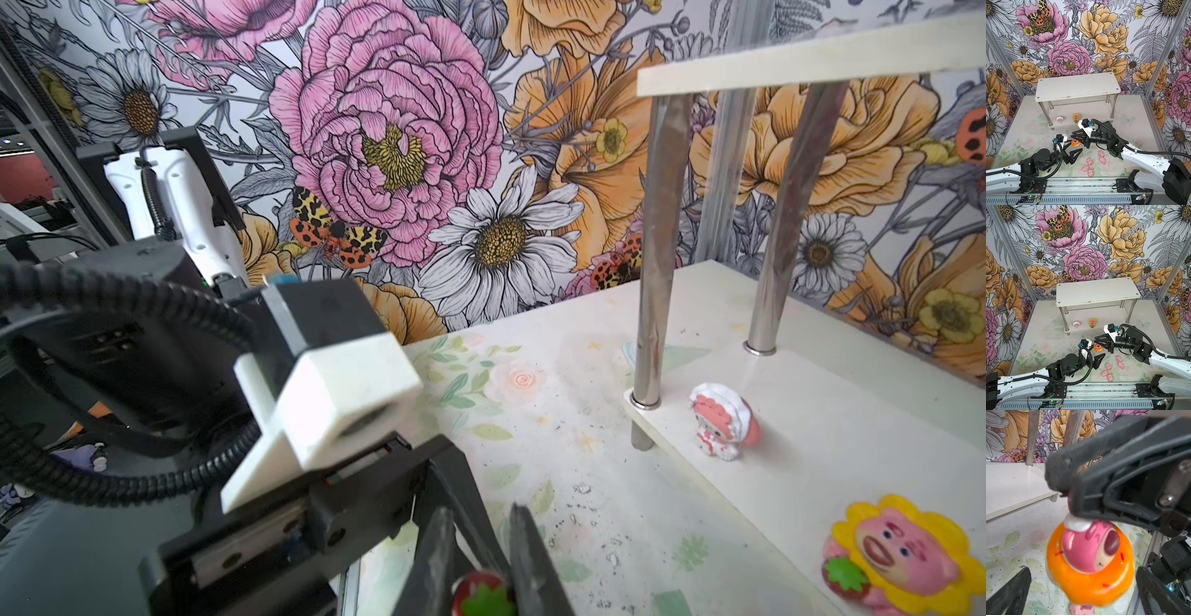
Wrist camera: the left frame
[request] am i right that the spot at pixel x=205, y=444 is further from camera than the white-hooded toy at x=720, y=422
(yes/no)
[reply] No.
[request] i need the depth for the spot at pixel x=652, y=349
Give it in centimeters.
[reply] Somewhere near 34.3 cm.
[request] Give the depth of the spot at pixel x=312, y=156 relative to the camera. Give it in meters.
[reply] About 0.548 m.
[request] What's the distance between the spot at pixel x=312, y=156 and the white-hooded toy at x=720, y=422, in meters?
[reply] Estimated: 0.616 m.
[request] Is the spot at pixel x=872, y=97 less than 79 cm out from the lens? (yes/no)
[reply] Yes.
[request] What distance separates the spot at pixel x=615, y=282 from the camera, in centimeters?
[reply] Around 78.3 cm.
